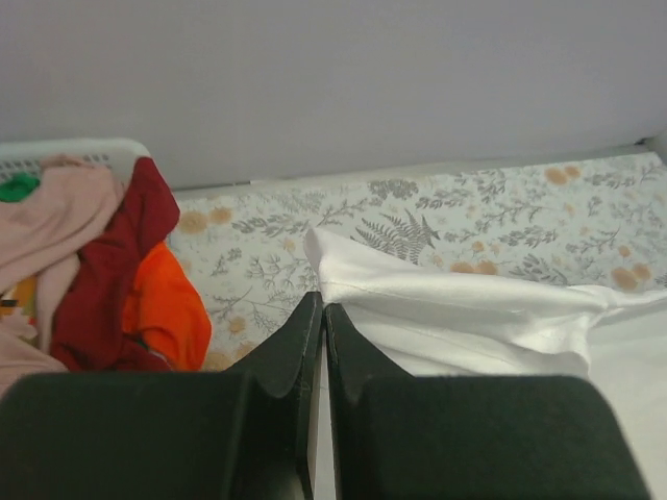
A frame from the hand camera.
viewer distance to pixel (521,189) ... 68 cm
pixel (191,109) z distance from camera ... 49 cm
pixel (330,191) → pixel (65,335) length ... 40 cm
pixel (254,197) depth estimate ... 60 cm
greater camera distance (pixel (494,326), pixel (65,335)) ... Pixel (65,335)
farther of pixel (330,191) and pixel (335,269) ... Pixel (330,191)
